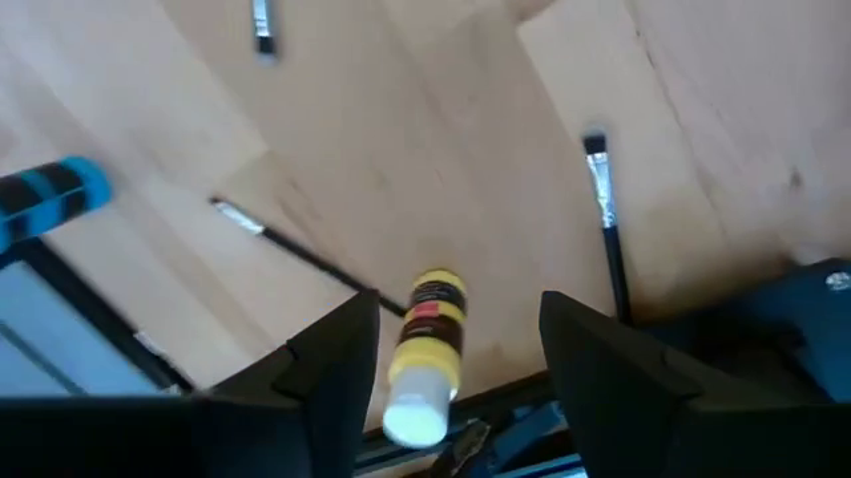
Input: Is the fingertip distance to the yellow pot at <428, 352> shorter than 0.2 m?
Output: Yes
